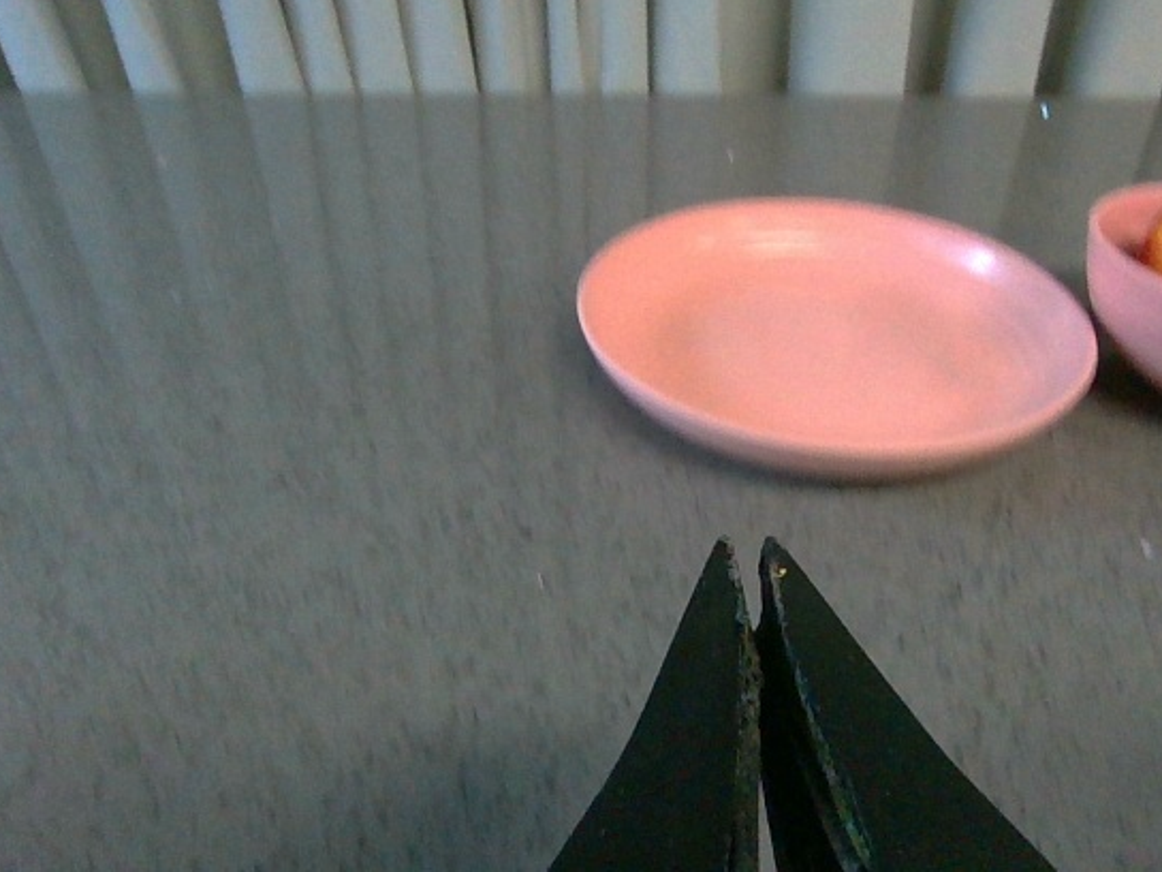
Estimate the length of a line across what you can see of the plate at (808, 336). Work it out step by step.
Physical span ≈ 18.1 cm
Opposite edges: (580, 313), (1094, 364)
Span in the image = √((1094 - 580)² + (364 - 313)²) = 517 px
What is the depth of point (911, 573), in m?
0.244
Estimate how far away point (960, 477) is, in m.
0.281
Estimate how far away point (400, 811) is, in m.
0.184
